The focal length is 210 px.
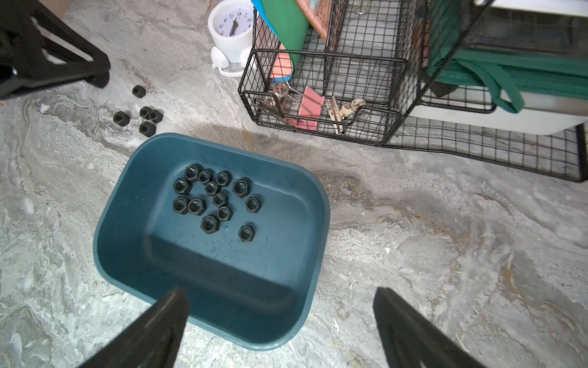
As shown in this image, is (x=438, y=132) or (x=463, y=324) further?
(x=438, y=132)

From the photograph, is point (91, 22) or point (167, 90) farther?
point (91, 22)

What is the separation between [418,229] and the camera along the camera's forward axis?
248 millimetres

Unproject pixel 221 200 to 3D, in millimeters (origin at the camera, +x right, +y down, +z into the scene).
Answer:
(-84, 24, 284)

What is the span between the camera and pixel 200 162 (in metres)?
0.300

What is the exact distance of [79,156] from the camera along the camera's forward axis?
34.5 centimetres

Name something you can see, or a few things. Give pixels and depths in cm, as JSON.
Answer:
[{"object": "marble bench", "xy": [414, 254], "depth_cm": 24.1}]

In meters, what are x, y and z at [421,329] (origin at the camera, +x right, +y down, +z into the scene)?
(0.045, 0.044, 0.066)

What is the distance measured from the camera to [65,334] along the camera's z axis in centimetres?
26.7

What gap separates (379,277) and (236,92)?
32.3 cm

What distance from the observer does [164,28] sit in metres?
0.408

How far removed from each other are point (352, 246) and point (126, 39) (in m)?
0.548

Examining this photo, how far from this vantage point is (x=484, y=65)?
0.557ft

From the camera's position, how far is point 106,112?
365 millimetres

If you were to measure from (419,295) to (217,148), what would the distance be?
0.903 feet

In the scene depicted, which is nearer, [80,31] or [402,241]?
[402,241]

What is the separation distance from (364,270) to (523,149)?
0.756ft

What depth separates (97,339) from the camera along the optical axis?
0.261 meters
